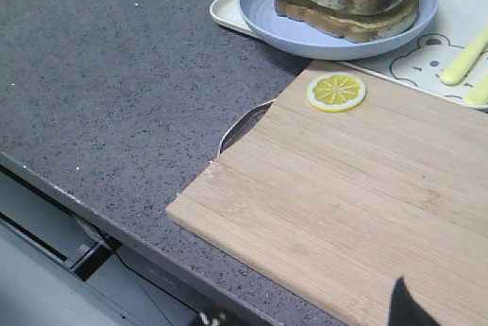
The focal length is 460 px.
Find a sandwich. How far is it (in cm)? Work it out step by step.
Location: (360, 17)
Edge pixels: (283, 17), (416, 17)
Span in the image = 416 − 283 = 133 px
Actual span ≈ 15.0 cm
Distance = focal length × actual span / span in the image = 460 × 15.0 / 133 = 51.9 cm
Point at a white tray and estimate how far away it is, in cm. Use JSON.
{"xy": [413, 64], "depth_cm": 50.2}
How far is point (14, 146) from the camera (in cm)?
48.5
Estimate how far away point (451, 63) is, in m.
0.49
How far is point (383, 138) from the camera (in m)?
0.42
